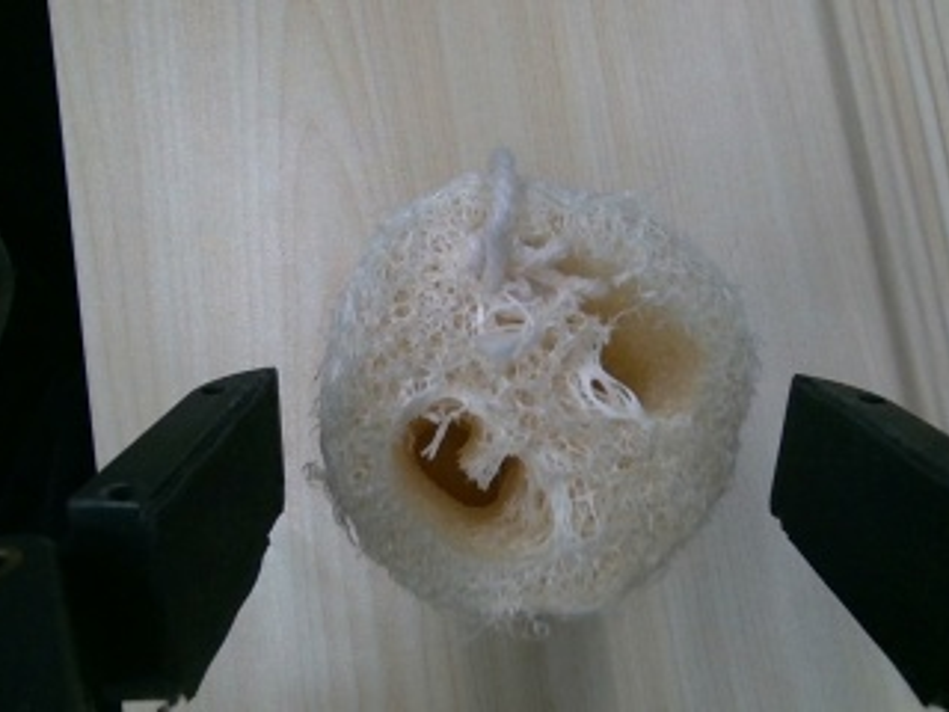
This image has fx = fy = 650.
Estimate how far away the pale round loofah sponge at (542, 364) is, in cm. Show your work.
Physical size ~ 6.0 cm
Edge pixels: (456, 607), (603, 196)
Apparent size = sqrt((603 - 456)**2 + (607 - 196)**2) = 436 px
Distance = focal length * physical size / apparent size = 650 * 6.0 / 436 = 8.9 cm
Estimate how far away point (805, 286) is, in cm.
16.5
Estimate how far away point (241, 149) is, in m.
0.173
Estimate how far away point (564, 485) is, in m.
0.088
